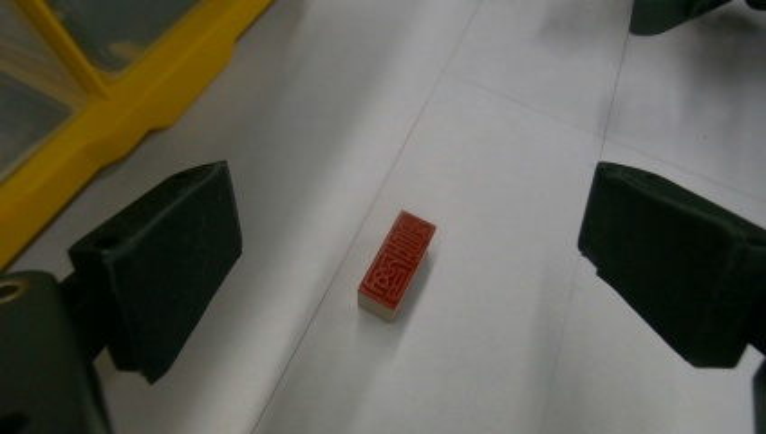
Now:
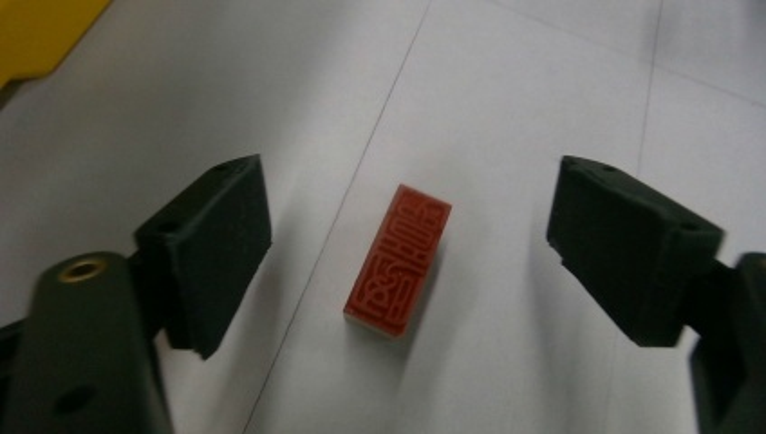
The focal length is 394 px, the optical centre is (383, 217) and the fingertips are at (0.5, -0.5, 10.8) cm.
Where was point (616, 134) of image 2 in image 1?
[573, 188]
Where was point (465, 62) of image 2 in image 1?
[458, 129]
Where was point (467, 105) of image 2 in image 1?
[457, 160]
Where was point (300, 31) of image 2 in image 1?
[341, 103]
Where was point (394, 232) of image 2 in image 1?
[395, 241]
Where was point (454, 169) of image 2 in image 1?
[444, 204]
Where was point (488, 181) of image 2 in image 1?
[469, 215]
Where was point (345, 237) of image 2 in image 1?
[362, 247]
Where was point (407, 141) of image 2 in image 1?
[410, 183]
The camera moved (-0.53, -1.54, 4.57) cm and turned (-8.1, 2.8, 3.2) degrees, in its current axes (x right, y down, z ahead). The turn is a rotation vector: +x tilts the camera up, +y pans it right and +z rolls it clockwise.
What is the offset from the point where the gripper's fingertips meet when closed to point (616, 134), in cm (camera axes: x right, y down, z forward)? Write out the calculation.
In image 1: (573, 188)
Lens distortion: small
Without the rotation = (573, 188) rotated by (8.1, -2.8, -3.2) degrees = (550, 122)
Shift in x = 550 − 616 = -66 px
Pixels from centre = 550 − 383 = 167 px
Depth = (focal length × move right − pixels from centre × move ahead) / shift = (394 × (-0.53) − 167 × 4.57) / (-66) = (-208.82 − 763.19) / (-66) = -972.01 / (-66) = 14.7 cm
Right of the camera = (x − centre x) × depth / focal length = (616 − 383) × 14.7 / 394 = 8.7 cm
Down from the camera = (y − centre y) × depth / focal length = (134 − 217) × 14.7 / 394 = -3.1 cm
Offset = (right, down, depth) − fingertips = (8.7, -3.1, 14.7) − (0.5, -0.5, 10.8) = (8.2, -2.6, 3.9) cm
Would closing now pinch that exact spot? no
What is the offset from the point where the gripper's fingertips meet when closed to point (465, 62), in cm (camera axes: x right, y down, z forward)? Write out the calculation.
In image 1: (458, 129)
Lens distortion: small
Without the rotation = (458, 129) rotated by (8.1, -2.8, -3.2) degrees = (434, 65)
Shift in x = 434 − 465 = -31 px
Pixels from centre = 434 − 383 = 51 px
Depth = (focal length × move right − pixels from centre × move ahead) / shift = (394 × (-0.53) − 51 × 4.57) / (-31) = (-208.82 − 233.07) / (-31) = -441.89 / (-31) = 14.3 cm
Right of the camera = (x − centre x) × depth / focal length = (465 − 383) × 14.3 / 394 = 3.0 cm
Down from the camera = (y − centre y) × depth / focal length = (62 − 217) × 14.3 / 394 = -5.6 cm
Offset = (right, down, depth) − fingertips = (3.0, -5.6, 14.3) − (0.5, -0.5, 10.8) = (2.5, -5.1, 3.5) cm
Would closing now pinch that exact spot? no
